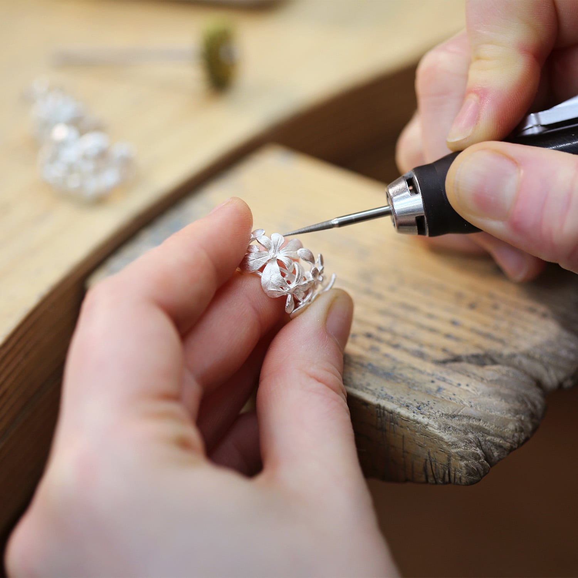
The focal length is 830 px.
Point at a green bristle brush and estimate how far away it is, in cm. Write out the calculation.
Position in the image: (205, 55)
Opposite edges: (52, 57), (236, 54)
Apparent size = √((236 − 52)² + (57 − 54)²) = 184 px
Physical size ≈ 5.6 cm
Distance = focal length × physical size ÷ apparent size = 830 × 5.6 ÷ 184 = 25.3 cm
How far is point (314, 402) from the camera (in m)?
0.143
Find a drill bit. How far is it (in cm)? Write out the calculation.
Position in the image: (344, 220)
Opposite edges: (283, 236), (390, 209)
Apparent size = √((390 − 283)² + (236 − 209)²) = 110 px
Physical size ≈ 2.3 cm
Distance = focal length × physical size ÷ apparent size = 830 × 2.3 ÷ 110 = 17.4 cm
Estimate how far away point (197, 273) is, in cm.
14.3
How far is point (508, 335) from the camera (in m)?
0.179
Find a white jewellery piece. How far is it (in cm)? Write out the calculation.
Position in the image: (75, 145)
Opposite edges: (31, 86), (110, 190)
Apparent size = √((110 − 31)² + (190 − 86)²) = 131 px
Physical size ≈ 3.4 cm
Distance = focal length × physical size ÷ apparent size = 830 × 3.4 ÷ 131 = 21.5 cm
